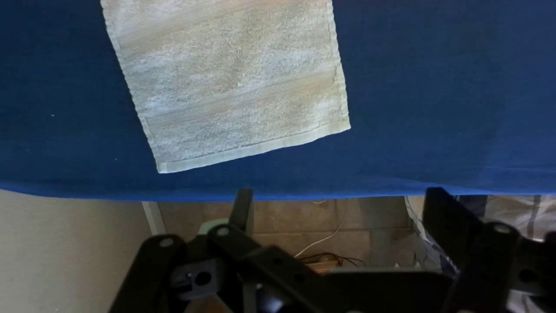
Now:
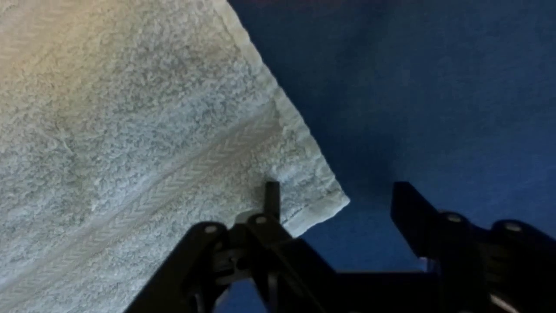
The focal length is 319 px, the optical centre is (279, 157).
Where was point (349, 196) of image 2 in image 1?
[351, 125]
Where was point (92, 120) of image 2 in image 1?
[256, 46]
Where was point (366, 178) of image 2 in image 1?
[362, 119]
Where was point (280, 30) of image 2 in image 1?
[350, 38]
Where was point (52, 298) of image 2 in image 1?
[185, 127]
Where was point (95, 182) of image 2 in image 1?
[243, 74]
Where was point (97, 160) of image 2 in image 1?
[248, 64]
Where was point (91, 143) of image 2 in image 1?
[250, 56]
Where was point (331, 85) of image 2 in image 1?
[362, 69]
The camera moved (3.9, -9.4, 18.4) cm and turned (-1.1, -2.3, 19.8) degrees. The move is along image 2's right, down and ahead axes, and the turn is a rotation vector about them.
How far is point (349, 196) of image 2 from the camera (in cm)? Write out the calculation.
Same point in image 1: (351, 125)
Lens distortion: small
Corrected for the turn = (351, 125) rotated by (1.1, 2.3, -19.8) degrees = (348, 94)
Disparity in y = 94 − 196 = -102 px
Pixels from centre = 94 − 157 = -63 px
Depth = (focal length × move down − pixels from centre × move ahead) / disparity = (319 × (-9.4) − (-63) × 18.4) / (-102) = (-2998.6 − (-1159.2)) / (-102) = -1839.4 / (-102) = 18.0 cm
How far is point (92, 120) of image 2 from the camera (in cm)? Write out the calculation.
Same point in image 1: (256, 46)
Lens distortion: small
Corrected for the turn = (256, 46) rotated by (1.1, 2.3, -19.8) degrees = (231, 52)
Disparity in x = 231 − 92 = 139 px
Pixels from centre = 231 − 279 = -48 px
Depth = (focal length × move right − pixels from centre × move ahead) / disparity = (319 × 3.9 − (-48) × 18.4) / 139 = (1244.1 − (-883.2)) / 139 = 2127.3 / 139 = 15.3 cm
